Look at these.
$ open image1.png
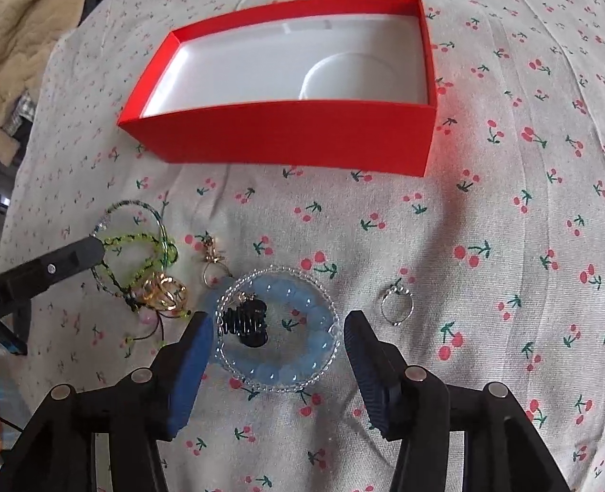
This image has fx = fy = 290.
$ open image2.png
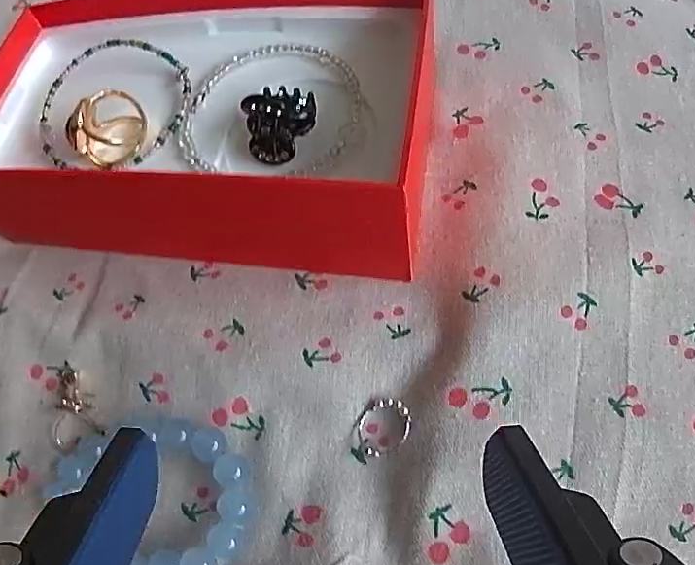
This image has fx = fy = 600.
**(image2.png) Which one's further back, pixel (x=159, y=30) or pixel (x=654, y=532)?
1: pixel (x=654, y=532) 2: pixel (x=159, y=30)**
2: pixel (x=159, y=30)

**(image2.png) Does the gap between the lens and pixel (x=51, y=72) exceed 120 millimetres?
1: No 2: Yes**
2: Yes

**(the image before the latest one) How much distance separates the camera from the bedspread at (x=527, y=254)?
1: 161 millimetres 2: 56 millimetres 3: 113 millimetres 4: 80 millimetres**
3: 113 millimetres

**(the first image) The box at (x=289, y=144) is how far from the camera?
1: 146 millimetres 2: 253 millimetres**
1: 146 millimetres

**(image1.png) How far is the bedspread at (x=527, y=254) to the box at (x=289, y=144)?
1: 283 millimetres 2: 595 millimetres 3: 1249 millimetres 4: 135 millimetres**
4: 135 millimetres

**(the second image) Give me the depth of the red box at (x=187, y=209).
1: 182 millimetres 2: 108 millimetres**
1: 182 millimetres

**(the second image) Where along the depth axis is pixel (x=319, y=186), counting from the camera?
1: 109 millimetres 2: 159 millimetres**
2: 159 millimetres

